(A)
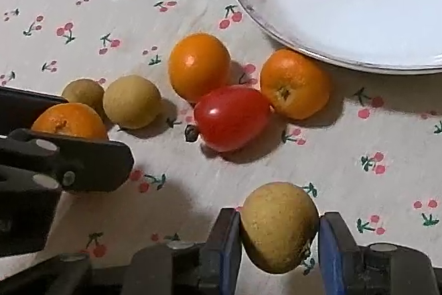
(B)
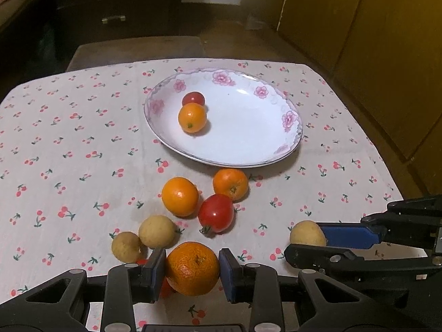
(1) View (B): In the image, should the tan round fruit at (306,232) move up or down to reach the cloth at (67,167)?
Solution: up
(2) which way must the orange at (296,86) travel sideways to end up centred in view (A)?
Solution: left
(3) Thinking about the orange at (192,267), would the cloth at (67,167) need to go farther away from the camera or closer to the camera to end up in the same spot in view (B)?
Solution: closer
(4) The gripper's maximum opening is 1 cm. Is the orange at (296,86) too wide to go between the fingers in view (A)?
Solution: yes
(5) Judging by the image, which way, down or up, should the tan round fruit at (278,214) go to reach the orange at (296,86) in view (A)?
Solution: up
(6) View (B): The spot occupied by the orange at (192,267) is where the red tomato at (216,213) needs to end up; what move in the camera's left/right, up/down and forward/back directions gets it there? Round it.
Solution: left 2 cm, down 2 cm, back 8 cm
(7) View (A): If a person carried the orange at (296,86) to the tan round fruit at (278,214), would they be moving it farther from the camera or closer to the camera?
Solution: closer
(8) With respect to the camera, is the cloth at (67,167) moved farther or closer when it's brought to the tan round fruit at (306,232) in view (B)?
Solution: closer
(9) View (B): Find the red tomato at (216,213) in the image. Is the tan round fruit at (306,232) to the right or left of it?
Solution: right
